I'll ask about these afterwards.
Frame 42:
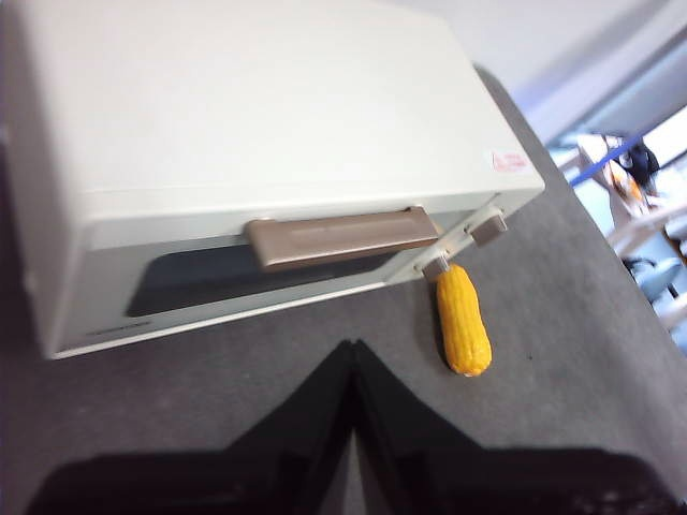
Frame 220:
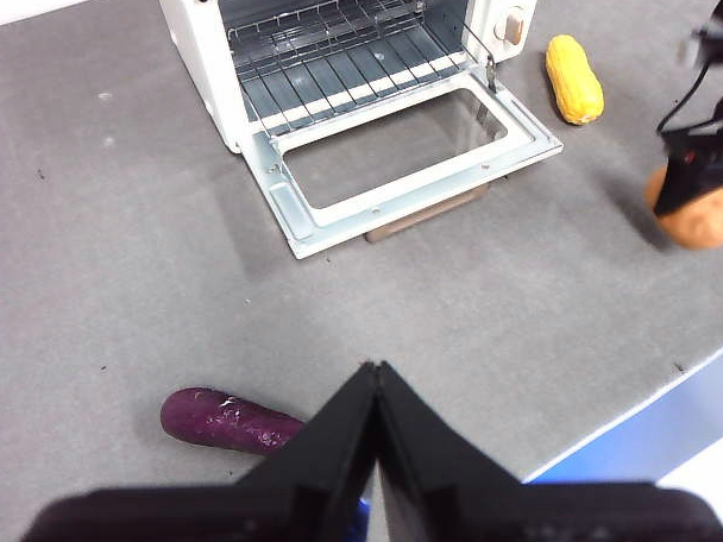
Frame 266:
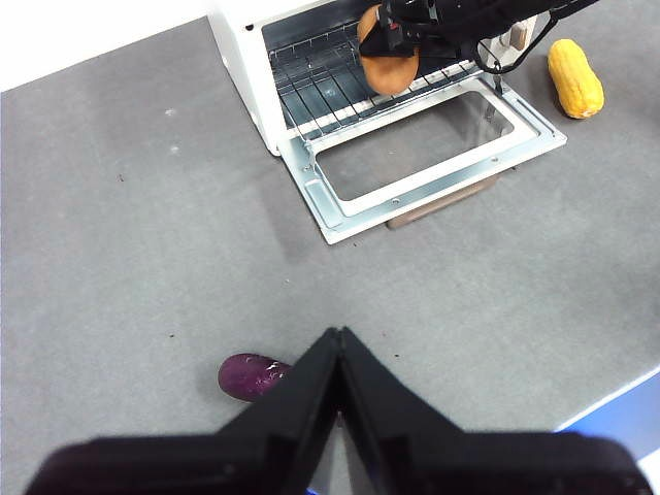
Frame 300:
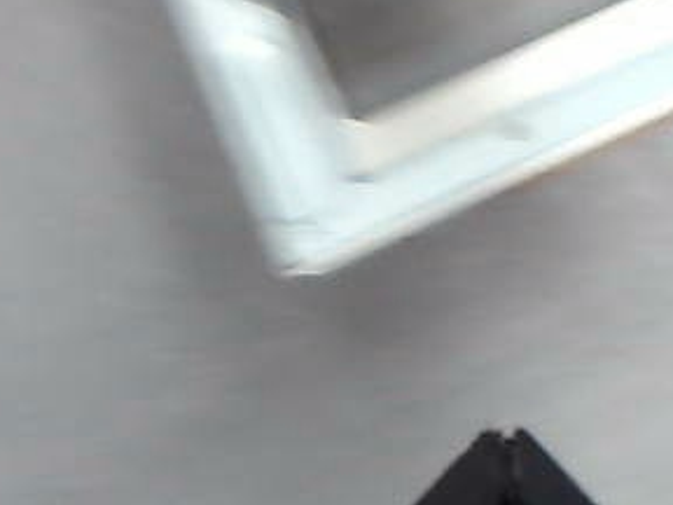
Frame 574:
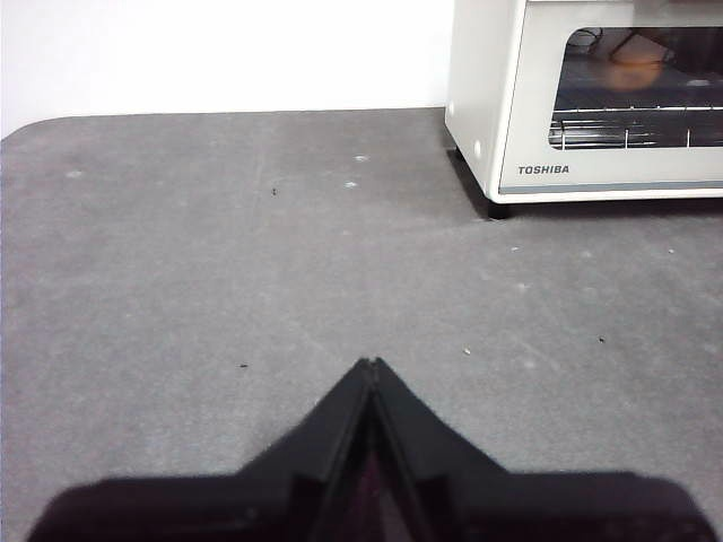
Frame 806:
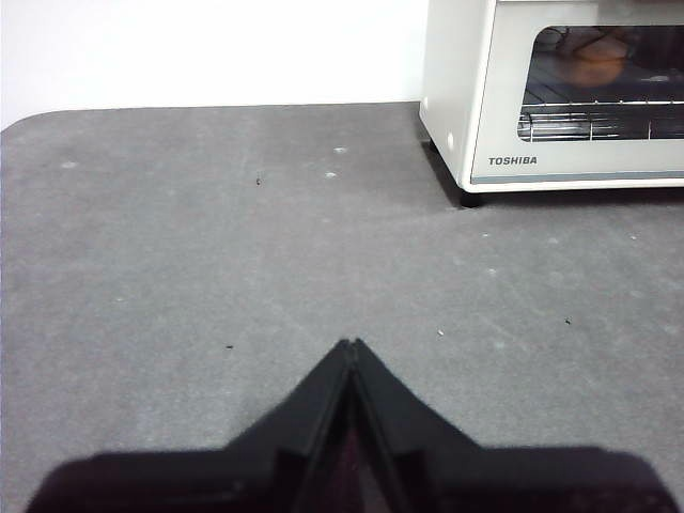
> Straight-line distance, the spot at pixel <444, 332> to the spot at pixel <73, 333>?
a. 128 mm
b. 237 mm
b. 237 mm
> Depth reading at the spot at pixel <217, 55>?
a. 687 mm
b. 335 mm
a. 687 mm
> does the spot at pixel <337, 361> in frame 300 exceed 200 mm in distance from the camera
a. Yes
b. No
a. Yes
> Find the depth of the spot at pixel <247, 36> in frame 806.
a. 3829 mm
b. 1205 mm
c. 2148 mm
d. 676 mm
d. 676 mm
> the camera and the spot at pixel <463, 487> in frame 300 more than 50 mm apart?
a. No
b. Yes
b. Yes
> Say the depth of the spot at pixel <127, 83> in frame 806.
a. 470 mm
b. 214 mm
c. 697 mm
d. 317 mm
c. 697 mm
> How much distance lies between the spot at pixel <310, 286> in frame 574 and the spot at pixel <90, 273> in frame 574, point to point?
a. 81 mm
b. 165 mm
b. 165 mm
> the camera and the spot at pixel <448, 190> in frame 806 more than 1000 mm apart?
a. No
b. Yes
a. No
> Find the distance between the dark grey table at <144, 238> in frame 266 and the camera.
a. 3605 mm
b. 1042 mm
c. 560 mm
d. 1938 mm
c. 560 mm
